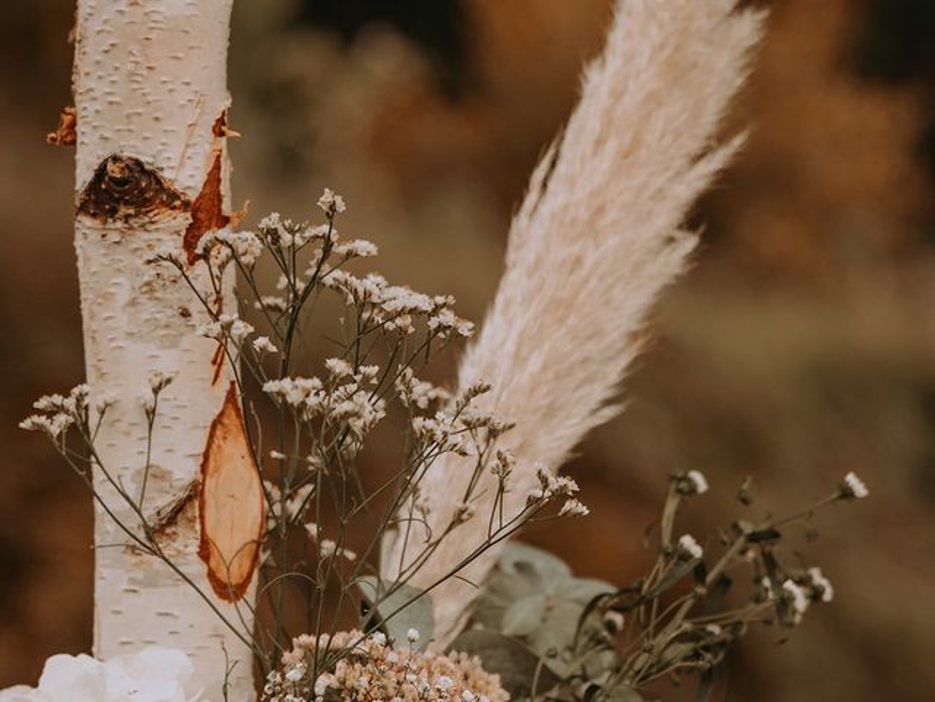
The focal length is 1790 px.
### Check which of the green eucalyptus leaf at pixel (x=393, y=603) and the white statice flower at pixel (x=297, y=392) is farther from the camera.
green eucalyptus leaf

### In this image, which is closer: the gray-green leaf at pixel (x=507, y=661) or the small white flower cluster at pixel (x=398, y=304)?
small white flower cluster

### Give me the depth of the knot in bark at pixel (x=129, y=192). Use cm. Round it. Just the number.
84

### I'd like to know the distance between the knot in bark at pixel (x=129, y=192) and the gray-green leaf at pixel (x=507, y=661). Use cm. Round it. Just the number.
30

